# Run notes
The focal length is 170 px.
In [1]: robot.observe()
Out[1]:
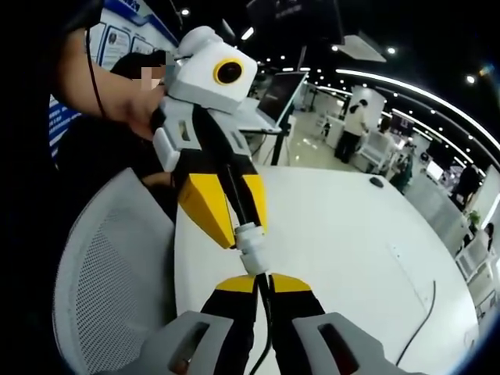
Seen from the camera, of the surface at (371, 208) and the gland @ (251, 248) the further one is the surface at (371, 208).
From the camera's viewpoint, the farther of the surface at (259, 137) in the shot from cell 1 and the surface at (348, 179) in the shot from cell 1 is the surface at (259, 137) in the shot from cell 1.
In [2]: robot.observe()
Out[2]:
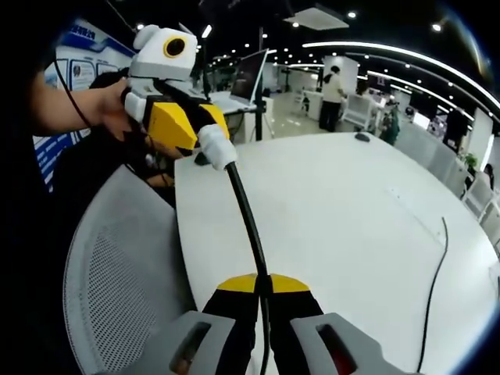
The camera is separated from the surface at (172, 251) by 10.7 inches.
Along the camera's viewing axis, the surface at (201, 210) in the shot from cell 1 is 3.7 inches out.
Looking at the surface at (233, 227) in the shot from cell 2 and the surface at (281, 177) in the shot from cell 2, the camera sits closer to the surface at (233, 227) in the shot from cell 2.
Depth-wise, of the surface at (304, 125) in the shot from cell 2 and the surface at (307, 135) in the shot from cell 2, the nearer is the surface at (307, 135) in the shot from cell 2.
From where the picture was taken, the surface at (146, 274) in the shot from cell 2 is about 7.4 inches away.
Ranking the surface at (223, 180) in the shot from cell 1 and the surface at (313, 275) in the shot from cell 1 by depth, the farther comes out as the surface at (313, 275) in the shot from cell 1.
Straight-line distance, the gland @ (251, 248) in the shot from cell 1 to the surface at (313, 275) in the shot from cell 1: 10.5 inches.
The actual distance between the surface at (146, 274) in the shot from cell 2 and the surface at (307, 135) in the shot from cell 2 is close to 31.6 inches.
